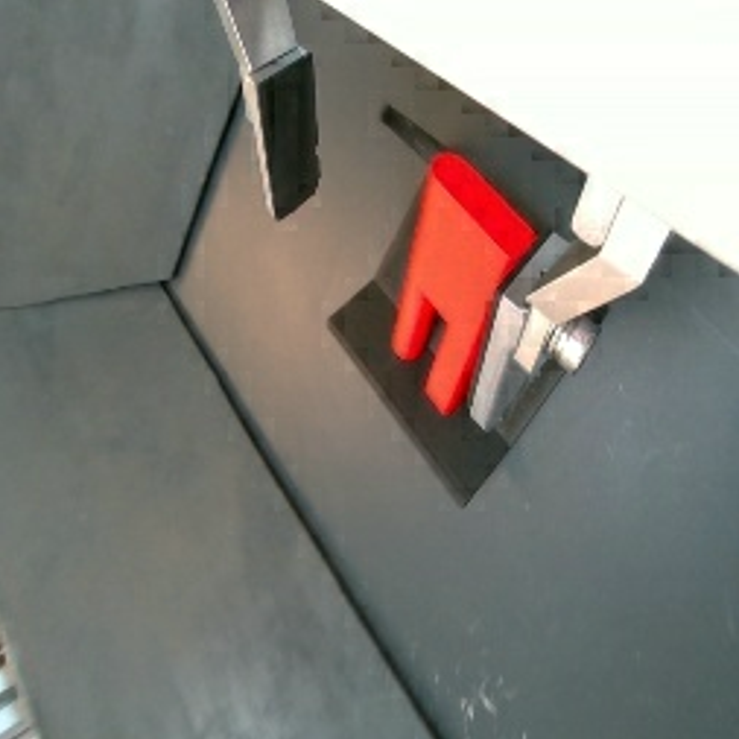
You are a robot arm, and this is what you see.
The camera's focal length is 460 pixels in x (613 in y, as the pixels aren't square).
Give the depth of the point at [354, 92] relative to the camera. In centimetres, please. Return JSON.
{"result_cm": 30.9}
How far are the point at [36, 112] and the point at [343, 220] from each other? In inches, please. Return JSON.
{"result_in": 10.2}
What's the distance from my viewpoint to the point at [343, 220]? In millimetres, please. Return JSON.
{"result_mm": 322}
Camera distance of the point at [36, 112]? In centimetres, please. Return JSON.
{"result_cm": 35.5}
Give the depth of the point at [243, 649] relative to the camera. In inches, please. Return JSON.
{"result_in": 12.6}
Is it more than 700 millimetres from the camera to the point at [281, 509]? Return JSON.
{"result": false}
